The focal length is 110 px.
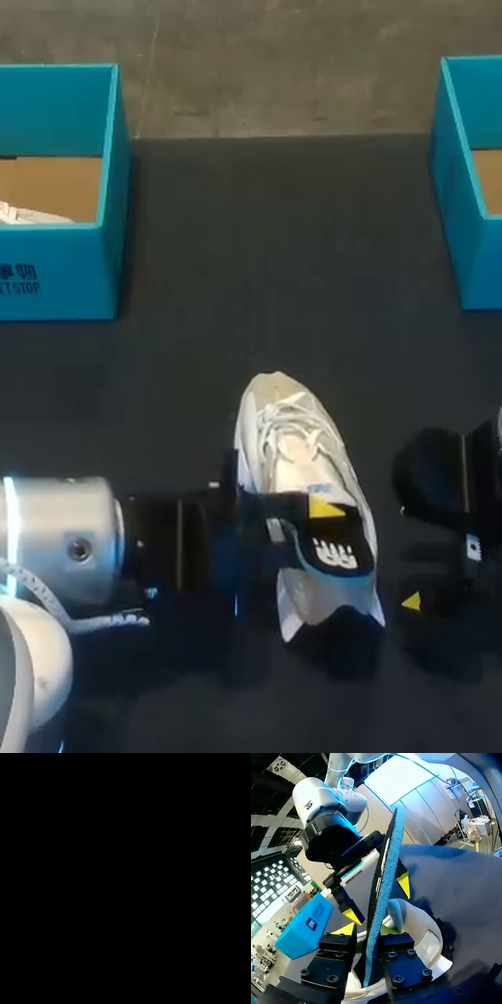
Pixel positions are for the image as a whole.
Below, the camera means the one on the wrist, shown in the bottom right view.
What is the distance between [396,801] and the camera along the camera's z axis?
1426 millimetres

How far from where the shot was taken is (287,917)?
18.329ft

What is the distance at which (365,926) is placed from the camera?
29.5 cm

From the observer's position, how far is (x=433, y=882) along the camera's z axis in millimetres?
258

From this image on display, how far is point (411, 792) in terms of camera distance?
160.9 cm

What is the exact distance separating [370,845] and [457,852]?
284 millimetres

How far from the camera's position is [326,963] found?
49 millimetres

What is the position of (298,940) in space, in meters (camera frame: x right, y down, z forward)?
(-0.316, 0.259, 0.316)

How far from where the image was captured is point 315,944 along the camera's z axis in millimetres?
352

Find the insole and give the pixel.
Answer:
(380, 894)

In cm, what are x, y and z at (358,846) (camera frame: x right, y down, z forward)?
(-2.6, -4.8, 15.9)

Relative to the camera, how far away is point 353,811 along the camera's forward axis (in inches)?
10.09

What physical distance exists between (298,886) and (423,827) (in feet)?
12.689

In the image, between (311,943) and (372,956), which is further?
(311,943)

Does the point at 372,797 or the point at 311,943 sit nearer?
the point at 311,943

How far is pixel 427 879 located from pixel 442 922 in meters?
0.148

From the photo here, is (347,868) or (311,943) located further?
(311,943)

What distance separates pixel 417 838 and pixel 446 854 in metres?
1.931
